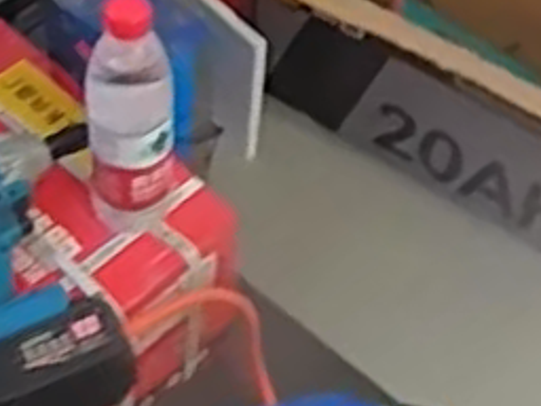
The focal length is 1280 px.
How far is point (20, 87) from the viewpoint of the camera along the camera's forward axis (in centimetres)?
112.2

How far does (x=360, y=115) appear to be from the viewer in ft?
4.30

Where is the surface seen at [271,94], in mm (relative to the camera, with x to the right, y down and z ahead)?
(1, -115, 1348)

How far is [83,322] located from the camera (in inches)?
35.82

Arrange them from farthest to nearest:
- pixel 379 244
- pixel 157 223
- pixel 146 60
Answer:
1. pixel 379 244
2. pixel 157 223
3. pixel 146 60

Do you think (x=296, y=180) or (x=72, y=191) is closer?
(x=72, y=191)

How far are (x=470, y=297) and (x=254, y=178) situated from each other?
0.24 m

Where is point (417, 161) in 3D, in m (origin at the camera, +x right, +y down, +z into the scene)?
(0.151, -0.043, 1.322)

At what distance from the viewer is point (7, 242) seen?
39.09 inches

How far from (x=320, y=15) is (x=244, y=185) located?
0.19 metres

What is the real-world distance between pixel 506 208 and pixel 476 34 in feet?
0.71

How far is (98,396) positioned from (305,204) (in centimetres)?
43.6

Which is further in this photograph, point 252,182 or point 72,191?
point 252,182

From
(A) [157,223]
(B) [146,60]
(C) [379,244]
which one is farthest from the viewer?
(C) [379,244]

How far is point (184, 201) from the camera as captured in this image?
3.461 feet

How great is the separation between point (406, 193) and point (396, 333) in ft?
0.54

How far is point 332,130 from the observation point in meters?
1.35

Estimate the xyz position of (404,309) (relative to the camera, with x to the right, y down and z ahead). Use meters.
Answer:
(0.127, 0.101, 1.227)

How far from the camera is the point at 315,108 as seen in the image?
1343 mm

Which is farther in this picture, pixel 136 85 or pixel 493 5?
pixel 493 5

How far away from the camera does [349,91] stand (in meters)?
1.30

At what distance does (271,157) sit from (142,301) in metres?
0.35

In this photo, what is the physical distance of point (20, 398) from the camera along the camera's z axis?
88.3cm
